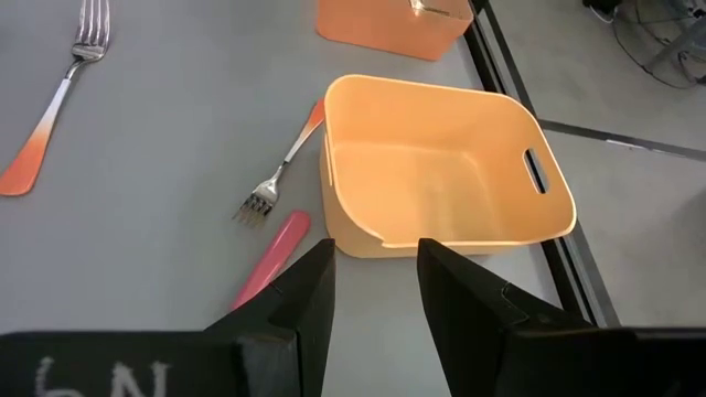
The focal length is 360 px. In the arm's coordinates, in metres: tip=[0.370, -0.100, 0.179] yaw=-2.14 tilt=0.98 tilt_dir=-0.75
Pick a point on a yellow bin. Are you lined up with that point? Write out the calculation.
Yellow bin: pixel (427, 176)
Spot straight below the gripper: (300, 362)
Gap right in the image ≈ 0.112 m
Gap up in the image ≈ 0.178 m
Image right, in the arm's axes = (cos(yaw), sin(yaw)) = (cos(-2.14), sin(-2.14)) = (-0.539, -0.842)
Image up, in the arm's axes = (-sin(yaw), cos(yaw)) = (0.842, -0.539)
Move = gap right * image right + gap up * image up = 0.112 * (-0.539, -0.842) + 0.178 * (0.842, -0.539) = (0.090, -0.190) m
Target = tip + move = (0.370, -0.100) + (0.090, -0.190) = (0.460, -0.290) m
Length of the move = sqrt(0.090^2 + (-0.190)^2) = 0.210 m
Lined up (within 0.02 m)? 0.210 >= 0.02, so no
